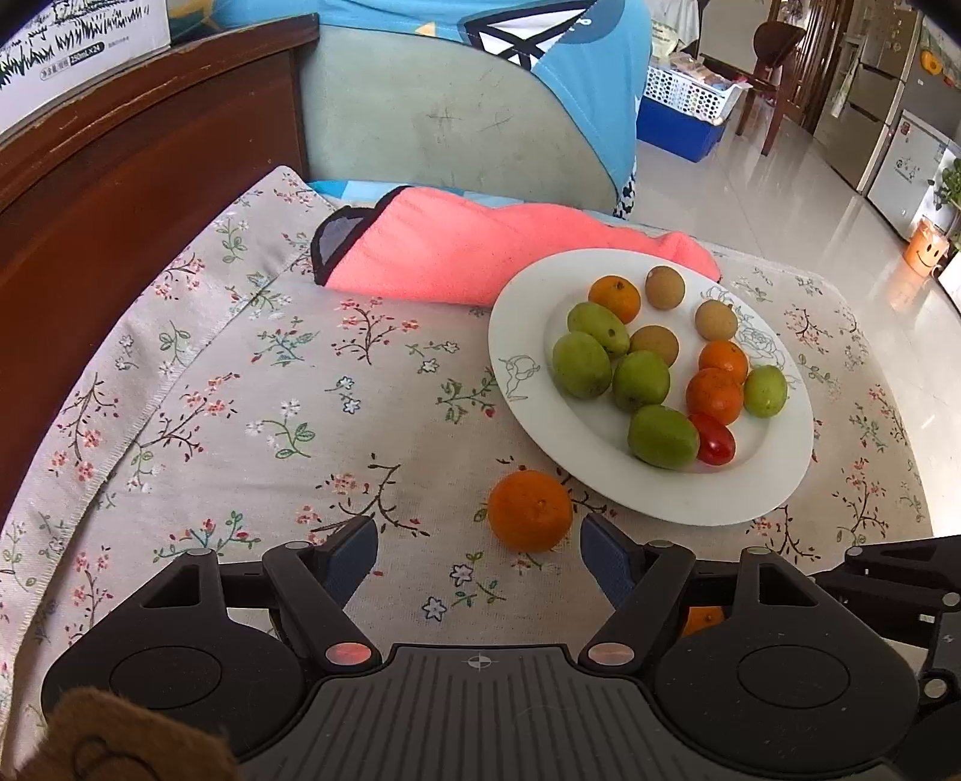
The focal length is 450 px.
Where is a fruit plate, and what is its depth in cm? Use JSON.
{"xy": [585, 435], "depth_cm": 20.4}
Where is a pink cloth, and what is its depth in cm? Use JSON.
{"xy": [435, 245], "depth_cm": 26.8}
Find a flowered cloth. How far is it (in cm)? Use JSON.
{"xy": [251, 408], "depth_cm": 21.3}
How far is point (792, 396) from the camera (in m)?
0.229
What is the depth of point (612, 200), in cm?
37.9
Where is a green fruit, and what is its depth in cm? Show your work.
Position in the image: (662, 437)
Endpoints: (654, 466), (672, 409)
Size in the image = √((672 − 654)² + (466 − 409)²) = 60 px
Actual size ≈ 2.7 cm
Depth = focal length × actual size ÷ size in the image = 450 × 2.7 ÷ 60 = 20.2 cm
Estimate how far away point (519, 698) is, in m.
0.051
